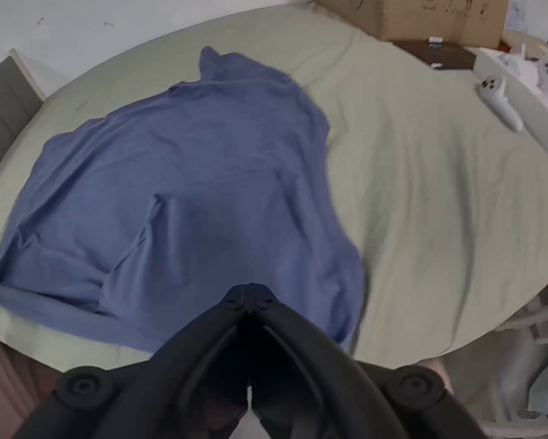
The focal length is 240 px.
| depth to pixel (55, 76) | 72.3 cm |
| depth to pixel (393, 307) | 18.4 cm |
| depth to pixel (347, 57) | 39.9 cm |
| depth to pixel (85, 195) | 29.8 cm |
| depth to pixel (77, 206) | 29.0 cm |
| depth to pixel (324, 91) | 34.1 cm |
